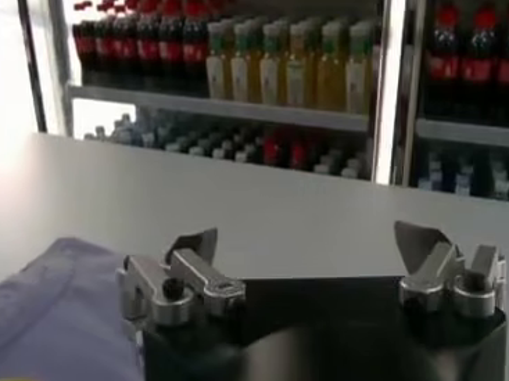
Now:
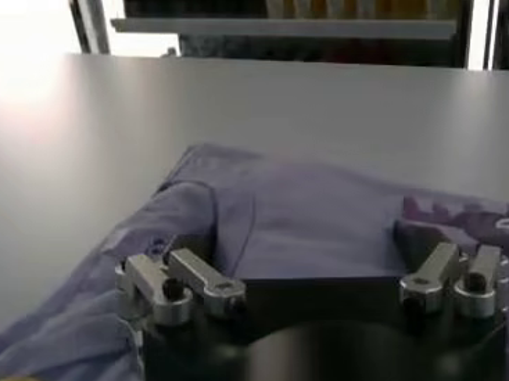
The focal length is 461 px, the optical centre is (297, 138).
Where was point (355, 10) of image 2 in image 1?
[286, 99]
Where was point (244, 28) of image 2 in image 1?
[187, 106]
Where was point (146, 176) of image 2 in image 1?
[23, 256]
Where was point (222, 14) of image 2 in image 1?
[169, 91]
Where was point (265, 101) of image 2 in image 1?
[150, 193]
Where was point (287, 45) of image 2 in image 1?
[232, 120]
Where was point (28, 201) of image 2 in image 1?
out of view
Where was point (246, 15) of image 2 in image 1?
[190, 94]
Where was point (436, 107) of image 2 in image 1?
[281, 210]
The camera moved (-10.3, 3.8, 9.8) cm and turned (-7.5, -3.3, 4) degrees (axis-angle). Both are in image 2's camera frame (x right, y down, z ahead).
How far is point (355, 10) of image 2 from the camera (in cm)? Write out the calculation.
In image 1: (286, 99)
Lens distortion: small
Corrected for the turn = (286, 99) rotated by (7.5, 3.3, -4) degrees = (308, 37)
Parallax in x = 308 - 355 = -47 px
Pixels from centre = 308 - 297 = 11 px
Depth = (focal length * move right - pixels from centre * move ahead) / parallax = (461 * (-10.3) - 11 * 9.8) / (-47) = (-4748.3 - 107.8) / (-47) = -4856.1 / (-47) = 103.3 cm
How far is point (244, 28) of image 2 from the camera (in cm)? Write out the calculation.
In image 1: (187, 106)
Lens distortion: small
Corrected for the turn = (187, 106) rotated by (7.5, 3.3, -4) degrees = (209, 52)
Parallax in x = 209 - 244 = -35 px
Pixels from centre = 209 - 297 = -88 px
Depth = (focal length * move right - pixels from centre * move ahead) / parallax = (461 * (-10.3) - (-88) * 9.8) / (-35) = (-4748.3 - (-862.4)) / (-35) = -3885.9 / (-35) = 111.0 cm
